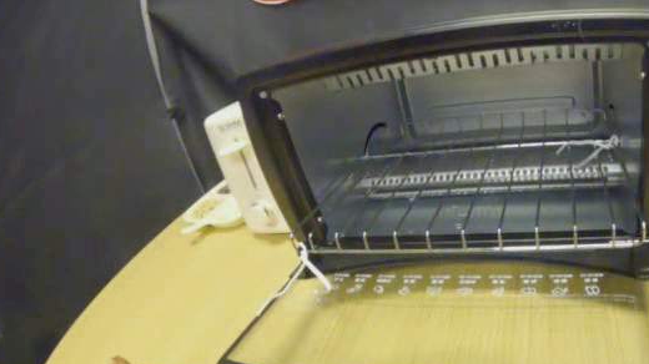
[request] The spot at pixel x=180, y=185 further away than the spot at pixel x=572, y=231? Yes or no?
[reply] yes
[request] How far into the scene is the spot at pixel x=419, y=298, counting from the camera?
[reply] roughly 31.1 cm
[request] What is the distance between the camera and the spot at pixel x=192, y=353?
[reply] roughly 33.6 cm
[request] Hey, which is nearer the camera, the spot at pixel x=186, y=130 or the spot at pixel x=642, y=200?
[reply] the spot at pixel x=642, y=200
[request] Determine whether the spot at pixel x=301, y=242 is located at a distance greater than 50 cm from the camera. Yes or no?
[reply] no
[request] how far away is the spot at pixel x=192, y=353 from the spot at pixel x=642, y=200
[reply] roughly 39.2 cm
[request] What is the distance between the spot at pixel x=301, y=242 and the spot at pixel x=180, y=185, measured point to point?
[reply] roughly 78.3 cm
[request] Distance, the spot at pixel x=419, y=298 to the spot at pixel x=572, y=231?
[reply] roughly 13.8 cm
